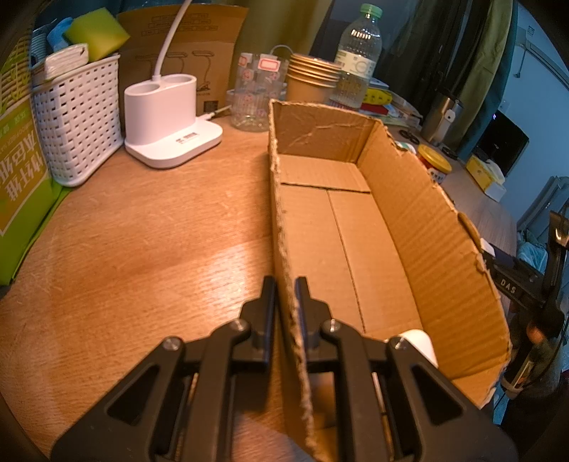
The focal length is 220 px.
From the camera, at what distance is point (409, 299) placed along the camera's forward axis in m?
0.147

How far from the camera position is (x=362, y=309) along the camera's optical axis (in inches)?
5.40

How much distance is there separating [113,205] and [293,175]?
0.570 feet

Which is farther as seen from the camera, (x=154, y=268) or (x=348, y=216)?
(x=348, y=216)

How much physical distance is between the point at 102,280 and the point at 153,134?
0.157 meters

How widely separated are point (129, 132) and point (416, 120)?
701mm

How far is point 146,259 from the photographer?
127mm

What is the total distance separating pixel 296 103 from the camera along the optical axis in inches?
7.61

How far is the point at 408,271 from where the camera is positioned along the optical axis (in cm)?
16.0

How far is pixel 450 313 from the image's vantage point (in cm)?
11.1

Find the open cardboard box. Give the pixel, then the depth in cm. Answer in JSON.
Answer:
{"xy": [408, 227], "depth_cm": 16.6}

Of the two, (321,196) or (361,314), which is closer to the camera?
(361,314)

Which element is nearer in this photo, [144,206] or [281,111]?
[144,206]

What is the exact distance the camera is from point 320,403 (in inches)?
3.70

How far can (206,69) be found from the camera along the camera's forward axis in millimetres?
220

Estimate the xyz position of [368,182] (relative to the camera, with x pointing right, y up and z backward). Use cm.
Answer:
(9.5, 5.3, -22.7)

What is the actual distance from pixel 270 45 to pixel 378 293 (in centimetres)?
43.8

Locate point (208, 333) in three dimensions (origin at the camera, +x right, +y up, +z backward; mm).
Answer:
(-42, -59, -110)
